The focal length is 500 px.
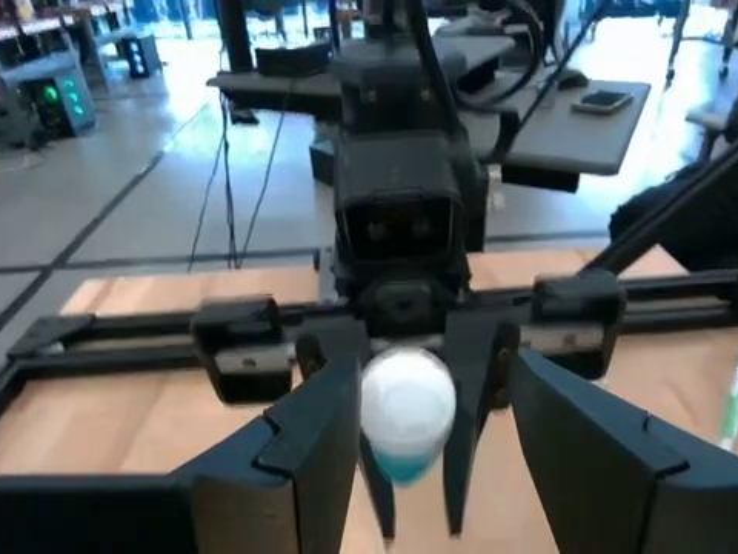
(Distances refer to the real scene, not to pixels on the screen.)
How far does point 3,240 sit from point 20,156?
4.963 feet

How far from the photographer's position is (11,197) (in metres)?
3.035

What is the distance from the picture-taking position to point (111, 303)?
575 millimetres

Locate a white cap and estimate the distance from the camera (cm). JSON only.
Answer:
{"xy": [406, 396], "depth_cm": 11.3}

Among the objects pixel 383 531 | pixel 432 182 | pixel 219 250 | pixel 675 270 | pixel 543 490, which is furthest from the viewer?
pixel 219 250

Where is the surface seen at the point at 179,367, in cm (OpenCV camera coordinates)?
(-18.2, 8.7, 48.4)

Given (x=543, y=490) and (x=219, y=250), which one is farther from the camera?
(x=219, y=250)

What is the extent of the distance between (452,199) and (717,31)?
5285 mm

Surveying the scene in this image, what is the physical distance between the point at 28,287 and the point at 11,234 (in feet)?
2.029

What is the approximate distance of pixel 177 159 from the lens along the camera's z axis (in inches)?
138.94

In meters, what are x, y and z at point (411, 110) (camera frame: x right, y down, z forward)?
(0.020, -0.078, 0.232)

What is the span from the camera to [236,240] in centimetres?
242.3

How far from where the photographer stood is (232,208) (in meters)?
2.733

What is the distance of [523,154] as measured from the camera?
0.755 meters

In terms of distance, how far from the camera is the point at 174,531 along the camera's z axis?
0.037 meters

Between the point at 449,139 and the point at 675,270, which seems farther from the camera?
the point at 675,270

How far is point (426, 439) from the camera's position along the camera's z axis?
11.3 cm

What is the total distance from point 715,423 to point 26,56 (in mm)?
4949
